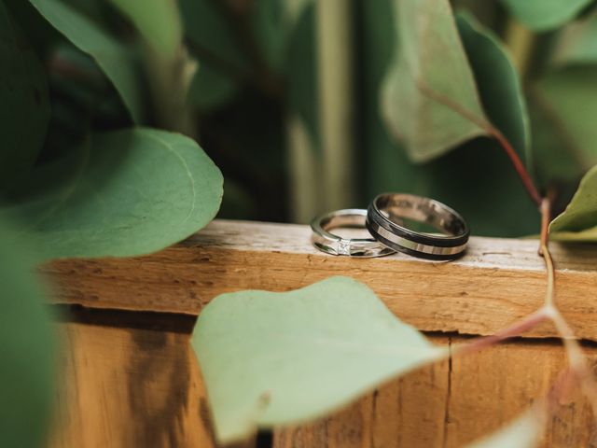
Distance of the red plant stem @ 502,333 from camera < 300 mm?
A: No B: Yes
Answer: B
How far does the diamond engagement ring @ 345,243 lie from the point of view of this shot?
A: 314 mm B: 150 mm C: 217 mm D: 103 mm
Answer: C
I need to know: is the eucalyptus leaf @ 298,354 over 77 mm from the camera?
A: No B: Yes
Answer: B
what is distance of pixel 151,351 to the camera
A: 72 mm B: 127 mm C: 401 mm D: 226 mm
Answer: D
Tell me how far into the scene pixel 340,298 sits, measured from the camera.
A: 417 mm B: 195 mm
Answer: B
